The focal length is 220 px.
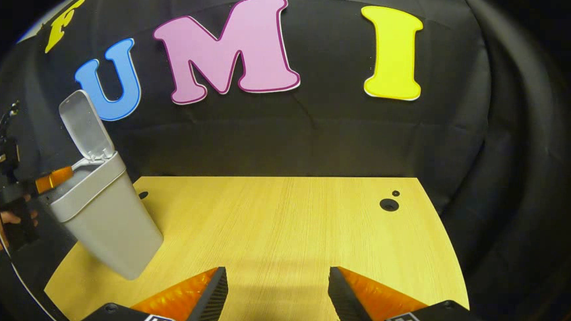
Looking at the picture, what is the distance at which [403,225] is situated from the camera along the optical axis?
1.510 ft

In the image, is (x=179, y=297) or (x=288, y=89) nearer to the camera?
(x=179, y=297)

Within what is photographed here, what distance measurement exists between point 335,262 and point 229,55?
592 mm

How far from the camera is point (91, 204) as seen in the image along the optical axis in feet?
0.865

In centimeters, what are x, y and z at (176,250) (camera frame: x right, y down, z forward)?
(-27.6, 25.3, 43.5)

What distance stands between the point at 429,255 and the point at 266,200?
478 mm

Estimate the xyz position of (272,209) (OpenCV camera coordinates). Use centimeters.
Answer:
(-3.4, 15.3, 56.1)

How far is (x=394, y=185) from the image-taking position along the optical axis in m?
0.613

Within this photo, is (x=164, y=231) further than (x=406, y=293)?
Yes

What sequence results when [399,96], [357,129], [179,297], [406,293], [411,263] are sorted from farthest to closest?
[357,129]
[399,96]
[411,263]
[406,293]
[179,297]

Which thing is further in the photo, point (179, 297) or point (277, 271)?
point (277, 271)

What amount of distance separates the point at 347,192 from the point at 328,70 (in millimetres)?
387

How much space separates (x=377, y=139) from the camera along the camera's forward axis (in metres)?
0.560

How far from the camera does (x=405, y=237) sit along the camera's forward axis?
423 millimetres

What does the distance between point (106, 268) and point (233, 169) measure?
0.562 meters

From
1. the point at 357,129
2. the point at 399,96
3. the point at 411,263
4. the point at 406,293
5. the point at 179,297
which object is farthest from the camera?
the point at 357,129

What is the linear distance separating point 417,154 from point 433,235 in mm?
283

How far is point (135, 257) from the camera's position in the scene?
357 mm

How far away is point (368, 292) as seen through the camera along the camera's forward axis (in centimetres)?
9.3

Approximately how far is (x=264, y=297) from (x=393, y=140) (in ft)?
1.831

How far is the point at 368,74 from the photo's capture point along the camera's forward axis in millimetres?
450

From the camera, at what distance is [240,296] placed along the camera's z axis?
0.321m

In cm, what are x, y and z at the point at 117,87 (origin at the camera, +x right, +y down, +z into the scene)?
(-52.3, -29.7, 48.1)
